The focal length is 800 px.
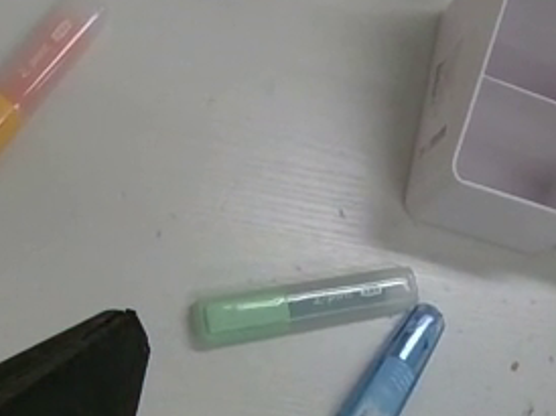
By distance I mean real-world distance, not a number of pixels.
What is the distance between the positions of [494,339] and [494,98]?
0.139 m

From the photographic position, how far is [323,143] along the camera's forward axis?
447 mm

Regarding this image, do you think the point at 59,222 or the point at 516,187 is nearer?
the point at 59,222

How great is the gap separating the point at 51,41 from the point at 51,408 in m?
0.333

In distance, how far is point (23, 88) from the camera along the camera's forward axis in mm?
410

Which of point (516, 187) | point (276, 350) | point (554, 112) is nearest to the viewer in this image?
point (554, 112)

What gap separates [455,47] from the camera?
431 millimetres

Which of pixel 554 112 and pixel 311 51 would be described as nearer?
pixel 554 112

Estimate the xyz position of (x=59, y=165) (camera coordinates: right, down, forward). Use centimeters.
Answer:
(-10.5, -2.1, 41.5)

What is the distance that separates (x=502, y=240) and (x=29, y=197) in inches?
9.80

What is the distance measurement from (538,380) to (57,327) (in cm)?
25.7

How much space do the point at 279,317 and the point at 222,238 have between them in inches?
2.07

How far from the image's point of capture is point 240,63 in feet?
1.475

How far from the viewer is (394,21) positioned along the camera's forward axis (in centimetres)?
47.8

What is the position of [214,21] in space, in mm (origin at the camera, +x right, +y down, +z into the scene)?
(-33, -103, 454)

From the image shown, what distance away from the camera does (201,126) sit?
17.14 inches

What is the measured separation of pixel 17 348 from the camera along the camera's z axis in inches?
15.24

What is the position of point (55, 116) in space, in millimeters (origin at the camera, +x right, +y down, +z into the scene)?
(-109, -45, 421)

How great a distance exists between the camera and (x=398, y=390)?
40.4cm

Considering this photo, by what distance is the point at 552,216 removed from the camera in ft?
1.279

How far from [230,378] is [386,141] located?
0.160m

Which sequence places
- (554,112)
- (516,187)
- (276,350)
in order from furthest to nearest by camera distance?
(516,187) → (276,350) → (554,112)
